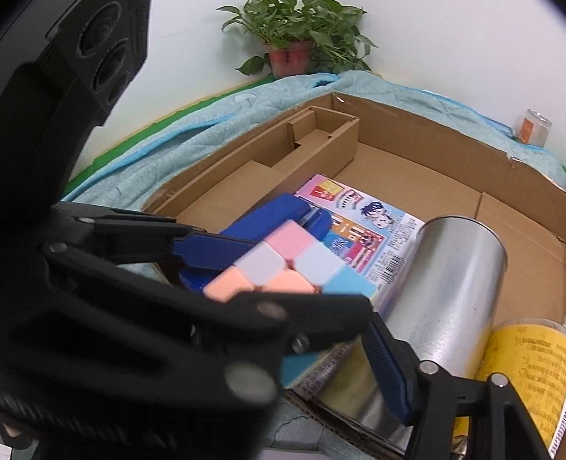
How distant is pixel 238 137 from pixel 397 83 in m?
0.64

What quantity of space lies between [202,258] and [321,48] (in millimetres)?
725

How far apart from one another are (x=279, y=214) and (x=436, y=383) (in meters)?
0.14

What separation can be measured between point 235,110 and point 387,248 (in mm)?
393

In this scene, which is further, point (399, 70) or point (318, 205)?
point (399, 70)

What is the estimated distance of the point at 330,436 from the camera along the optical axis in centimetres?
13.4

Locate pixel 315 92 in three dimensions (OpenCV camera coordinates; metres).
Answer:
(0.064, -0.281, 0.477)

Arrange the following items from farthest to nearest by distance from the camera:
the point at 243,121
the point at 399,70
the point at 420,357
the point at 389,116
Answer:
1. the point at 399,70
2. the point at 243,121
3. the point at 389,116
4. the point at 420,357

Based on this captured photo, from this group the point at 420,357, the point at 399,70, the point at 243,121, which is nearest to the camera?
the point at 420,357

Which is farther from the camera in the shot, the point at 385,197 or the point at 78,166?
the point at 78,166

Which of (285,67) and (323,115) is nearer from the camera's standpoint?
(323,115)

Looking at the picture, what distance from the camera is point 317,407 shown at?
0.339 feet

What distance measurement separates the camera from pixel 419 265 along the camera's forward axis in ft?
0.46

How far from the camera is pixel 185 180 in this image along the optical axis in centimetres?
23.5

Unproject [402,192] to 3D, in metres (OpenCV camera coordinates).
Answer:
(0.140, -0.045, 0.282)

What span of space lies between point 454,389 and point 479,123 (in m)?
0.64

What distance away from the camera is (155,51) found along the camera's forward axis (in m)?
0.51

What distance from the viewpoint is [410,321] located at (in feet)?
0.37

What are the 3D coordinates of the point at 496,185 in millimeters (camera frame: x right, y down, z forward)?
(271, -62, 246)

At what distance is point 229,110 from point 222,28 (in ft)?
1.31

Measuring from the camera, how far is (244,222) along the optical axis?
0.17 m

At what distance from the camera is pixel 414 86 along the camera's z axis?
0.61 m

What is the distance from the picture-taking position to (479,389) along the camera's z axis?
5.9 centimetres
